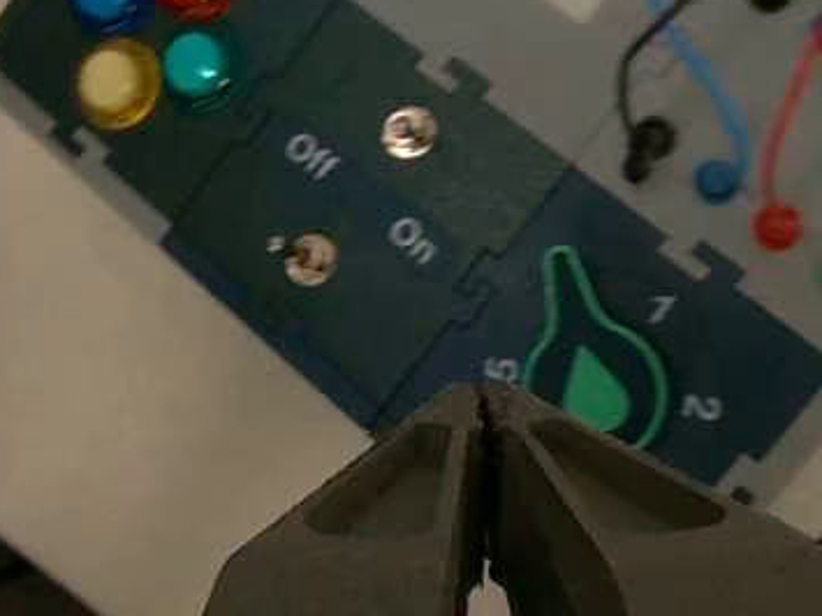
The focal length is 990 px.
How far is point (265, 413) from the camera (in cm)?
42.4
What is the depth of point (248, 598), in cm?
7.7
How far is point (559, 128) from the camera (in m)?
0.31
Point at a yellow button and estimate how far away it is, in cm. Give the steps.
Pixel: (123, 66)
Endpoints: (119, 40), (119, 130)
Span in the image = 130 − 40 = 90 px
Physical span ≈ 3.2 cm
Depth = focal length × physical span ÷ span in the image = 990 × 3.2 ÷ 90 = 35.2 cm
